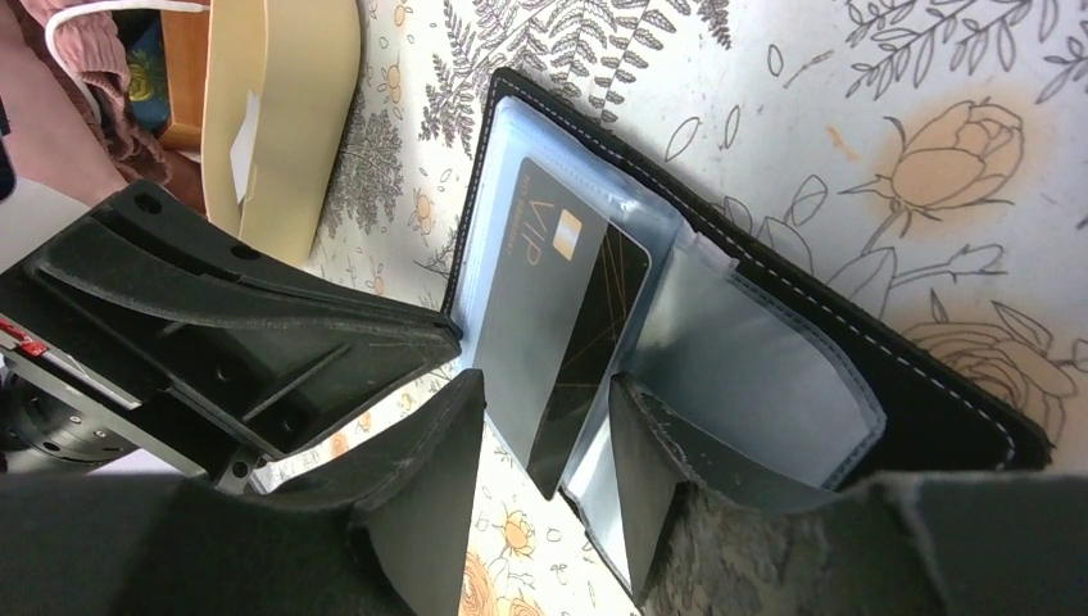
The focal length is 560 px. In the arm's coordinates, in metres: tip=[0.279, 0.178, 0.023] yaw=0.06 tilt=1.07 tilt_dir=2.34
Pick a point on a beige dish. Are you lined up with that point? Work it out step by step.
Beige dish: at (285, 44)
Where the gripper would land if lowered vertically: (561, 379)
Gap right in the image ≈ -0.140 m
Gap up in the image ≈ 0.118 m
Image right, in the arm's axes = (cos(yaw), sin(yaw)) = (cos(0.06), sin(0.06)) = (0.998, 0.060)
Image up, in the arm's axes = (-sin(yaw), cos(yaw)) = (-0.060, 0.998)
Move = gap right × image right + gap up × image up = -0.140 × (0.998, 0.060) + 0.118 × (-0.060, 0.998) = (-0.147, 0.109) m
Target = tip + move = (0.279, 0.178) + (-0.147, 0.109) = (0.132, 0.287) m
Distance to move = √((-0.147)² + 0.109²) = 0.183 m
Lined up (within 0.02 m)? 0.183 ≥ 0.02, so no
